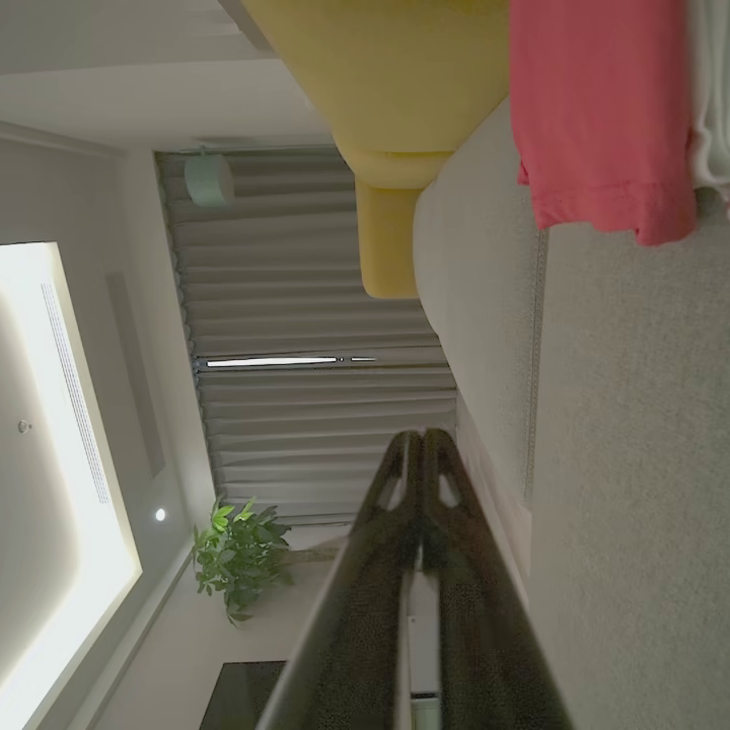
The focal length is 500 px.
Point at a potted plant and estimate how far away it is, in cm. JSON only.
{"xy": [239, 557], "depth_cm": 333.3}
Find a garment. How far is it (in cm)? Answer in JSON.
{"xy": [629, 113], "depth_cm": 14.7}
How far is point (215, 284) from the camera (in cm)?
364.3
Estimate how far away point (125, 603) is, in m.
3.262
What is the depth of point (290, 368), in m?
3.876
